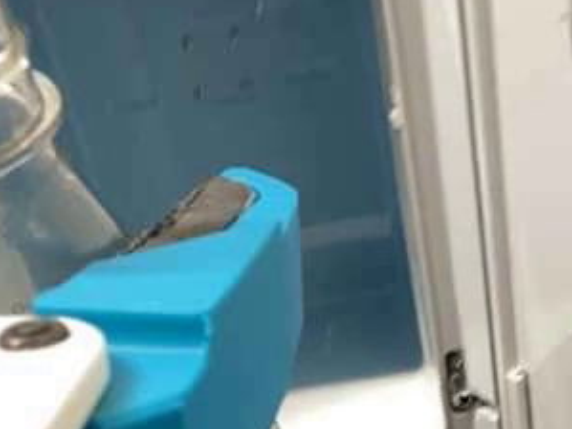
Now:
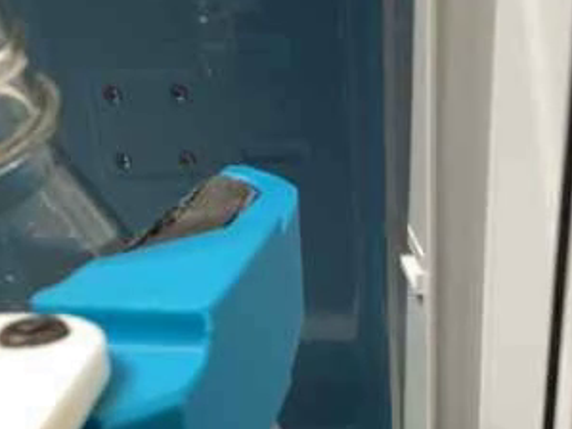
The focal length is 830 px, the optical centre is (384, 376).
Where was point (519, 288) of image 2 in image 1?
[453, 107]
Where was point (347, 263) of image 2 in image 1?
[374, 154]
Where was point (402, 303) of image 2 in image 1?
[401, 154]
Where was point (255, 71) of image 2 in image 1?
[289, 13]
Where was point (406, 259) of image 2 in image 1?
[394, 114]
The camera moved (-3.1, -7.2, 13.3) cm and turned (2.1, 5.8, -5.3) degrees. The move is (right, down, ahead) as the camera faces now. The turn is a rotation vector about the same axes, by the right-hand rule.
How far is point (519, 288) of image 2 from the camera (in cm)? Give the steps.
Match in image 1: (453, 107)
Lens distortion: small
Without the rotation = (453, 107) rotated by (-2.1, -5.8, 5.3) degrees = (391, 145)
Disparity in y = 145 - 288 = -143 px
Pixels from centre = 145 - 376 = -231 px
Depth = (focal length * move down - pixels from centre * move ahead) / disparity = (830 * (-7.2) - (-231) * 13.3) / (-143) = (-5976 - (-3072.3)) / (-143) = -2903.7 / (-143) = 20.3 cm
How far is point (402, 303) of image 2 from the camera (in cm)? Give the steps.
Match in image 1: (401, 154)
Lens distortion: small
Without the rotation = (401, 154) rotated by (-2.1, -5.8, 5.3) degrees = (336, 185)
Disparity in y = 185 - 303 = -118 px
Pixels from centre = 185 - 376 = -191 px
Depth = (focal length * move down - pixels from centre * move ahead) / disparity = (830 * (-7.2) - (-191) * 13.3) / (-118) = (-5976 - (-2540.3)) / (-118) = -3435.7 / (-118) = 29.1 cm
